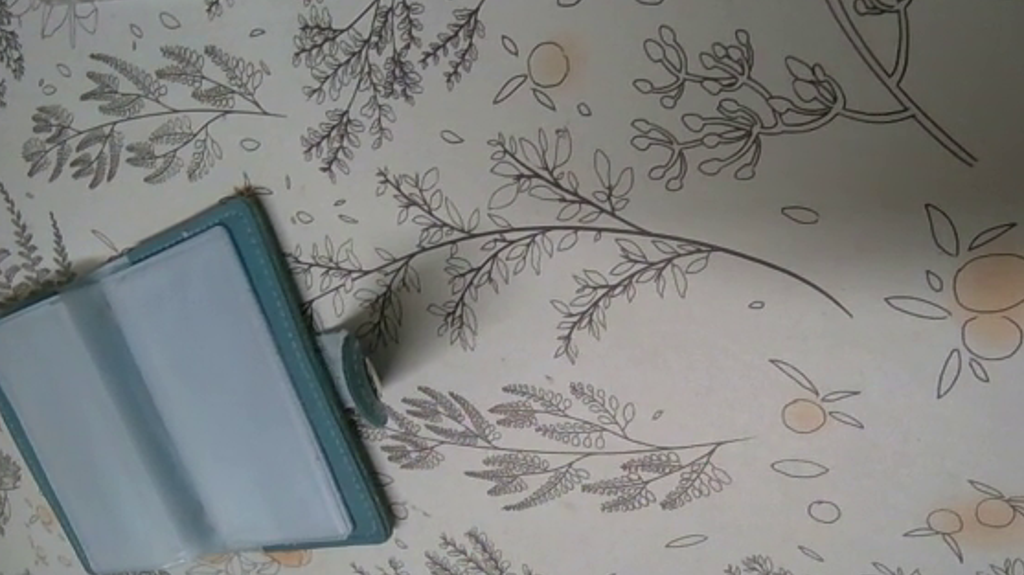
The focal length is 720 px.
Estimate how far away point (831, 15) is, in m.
0.123
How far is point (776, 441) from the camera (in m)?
0.154
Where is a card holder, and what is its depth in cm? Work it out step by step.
Pixel: (162, 399)
Endpoints: (107, 263), (251, 549)
Apparent span = sqrt((251 - 107)^2 + (549 - 263)^2) = 320 px
Physical span ≈ 10.1 cm
Depth = focal length * physical span / apparent span = 720 * 10.1 / 320 = 22.7 cm
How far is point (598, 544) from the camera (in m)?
0.184
